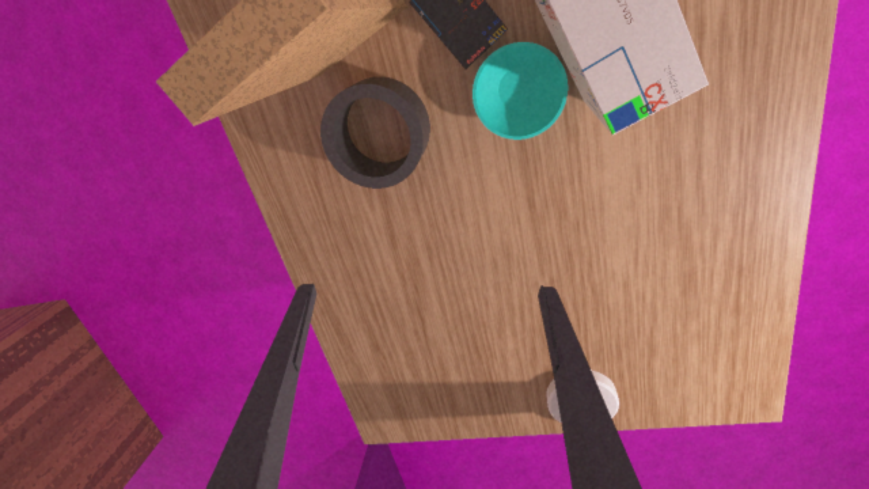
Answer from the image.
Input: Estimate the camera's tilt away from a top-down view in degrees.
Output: 29
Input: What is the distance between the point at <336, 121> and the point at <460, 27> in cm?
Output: 14
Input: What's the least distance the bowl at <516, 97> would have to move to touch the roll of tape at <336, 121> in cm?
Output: 5
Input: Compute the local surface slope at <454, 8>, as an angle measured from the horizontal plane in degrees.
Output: 0
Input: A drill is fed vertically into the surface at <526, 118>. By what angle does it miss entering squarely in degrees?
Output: 41
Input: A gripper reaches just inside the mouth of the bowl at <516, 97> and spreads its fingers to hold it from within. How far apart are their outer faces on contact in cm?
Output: 8
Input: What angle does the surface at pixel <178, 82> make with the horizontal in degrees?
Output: 0
